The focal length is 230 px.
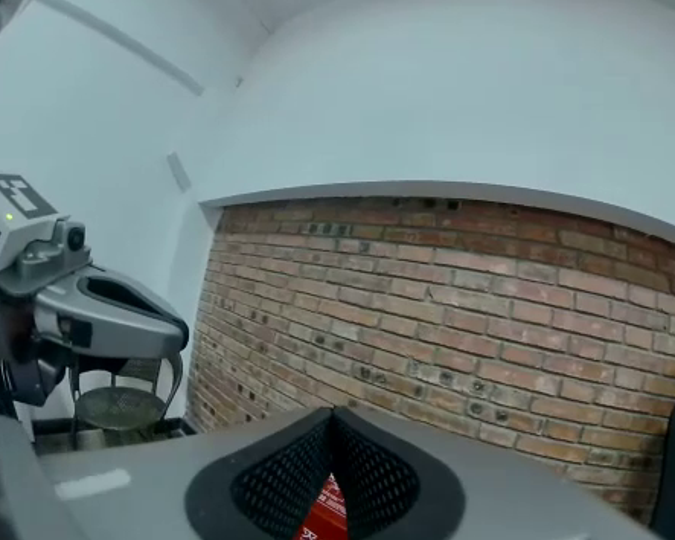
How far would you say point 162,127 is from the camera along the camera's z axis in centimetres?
101.4

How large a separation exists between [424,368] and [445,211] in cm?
49.2

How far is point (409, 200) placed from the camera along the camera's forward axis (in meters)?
0.761

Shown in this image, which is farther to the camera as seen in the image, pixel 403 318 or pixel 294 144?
pixel 294 144

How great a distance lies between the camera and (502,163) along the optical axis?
501mm

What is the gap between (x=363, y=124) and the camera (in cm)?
73.8

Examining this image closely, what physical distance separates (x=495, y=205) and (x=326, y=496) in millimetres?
981

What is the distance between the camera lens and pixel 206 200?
1152 mm

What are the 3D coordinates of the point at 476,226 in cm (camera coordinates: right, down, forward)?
(41.8, -13.9, 63.9)

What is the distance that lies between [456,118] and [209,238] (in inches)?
52.47

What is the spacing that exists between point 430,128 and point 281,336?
0.900m

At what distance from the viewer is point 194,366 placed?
115.4cm

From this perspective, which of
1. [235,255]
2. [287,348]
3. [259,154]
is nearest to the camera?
[287,348]

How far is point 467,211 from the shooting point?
0.660m

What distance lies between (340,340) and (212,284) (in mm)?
854

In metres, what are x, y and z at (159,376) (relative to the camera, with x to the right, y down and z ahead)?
(-0.948, 0.537, 0.952)

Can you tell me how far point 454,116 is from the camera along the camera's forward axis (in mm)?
589

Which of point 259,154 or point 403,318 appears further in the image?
point 259,154

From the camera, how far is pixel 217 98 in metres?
1.213

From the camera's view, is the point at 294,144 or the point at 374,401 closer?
the point at 374,401

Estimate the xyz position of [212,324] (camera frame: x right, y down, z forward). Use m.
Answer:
(-0.679, 0.282, 1.129)

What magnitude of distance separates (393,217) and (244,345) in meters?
0.839

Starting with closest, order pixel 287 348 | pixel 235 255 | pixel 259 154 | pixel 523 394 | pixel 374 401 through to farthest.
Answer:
1. pixel 523 394
2. pixel 374 401
3. pixel 287 348
4. pixel 259 154
5. pixel 235 255
